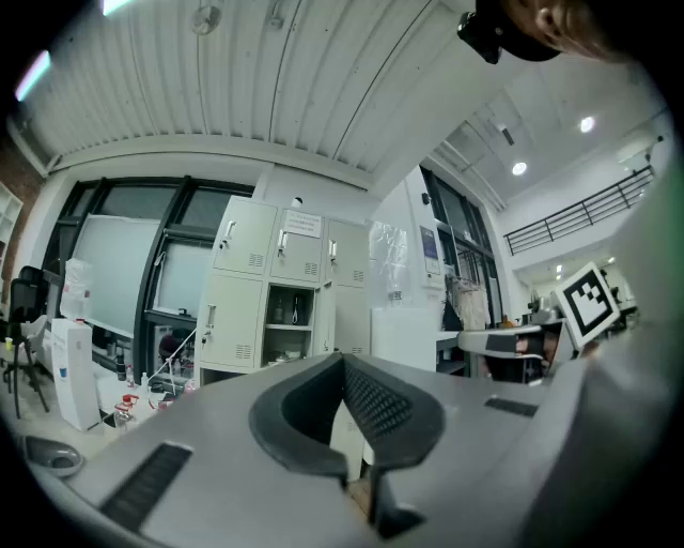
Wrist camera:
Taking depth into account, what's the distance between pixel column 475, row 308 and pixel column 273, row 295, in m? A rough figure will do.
2.84 meters
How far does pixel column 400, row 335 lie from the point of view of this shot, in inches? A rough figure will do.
36 inches
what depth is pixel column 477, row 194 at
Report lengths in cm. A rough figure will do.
405 centimeters
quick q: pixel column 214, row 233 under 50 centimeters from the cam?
no
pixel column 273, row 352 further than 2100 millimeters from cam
no
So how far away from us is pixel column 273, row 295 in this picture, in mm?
1079 millimeters
